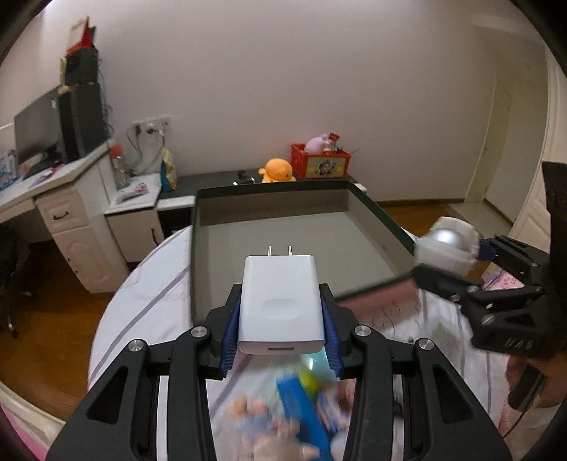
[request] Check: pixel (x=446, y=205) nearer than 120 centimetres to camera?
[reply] No.
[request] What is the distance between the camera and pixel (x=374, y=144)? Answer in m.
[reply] 1.470
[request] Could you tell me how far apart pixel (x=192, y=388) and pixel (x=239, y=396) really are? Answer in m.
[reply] 0.147
